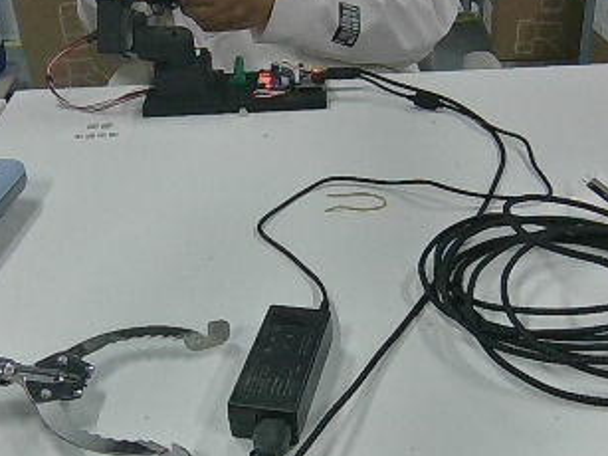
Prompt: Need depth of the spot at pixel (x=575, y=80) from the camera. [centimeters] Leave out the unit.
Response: 101.6

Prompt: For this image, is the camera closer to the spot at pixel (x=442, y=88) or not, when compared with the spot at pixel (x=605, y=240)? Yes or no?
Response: no

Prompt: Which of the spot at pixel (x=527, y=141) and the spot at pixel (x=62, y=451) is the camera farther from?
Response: spot at pixel (x=527, y=141)

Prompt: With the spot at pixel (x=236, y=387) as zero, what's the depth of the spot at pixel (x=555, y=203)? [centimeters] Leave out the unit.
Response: 21.9

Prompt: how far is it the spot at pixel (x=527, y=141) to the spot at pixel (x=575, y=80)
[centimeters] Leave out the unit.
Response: 16.1

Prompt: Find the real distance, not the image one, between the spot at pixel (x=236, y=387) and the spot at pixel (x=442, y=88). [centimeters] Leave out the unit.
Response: 54.6

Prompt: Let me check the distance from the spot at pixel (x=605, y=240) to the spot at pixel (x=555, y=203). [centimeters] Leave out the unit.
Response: 7.2

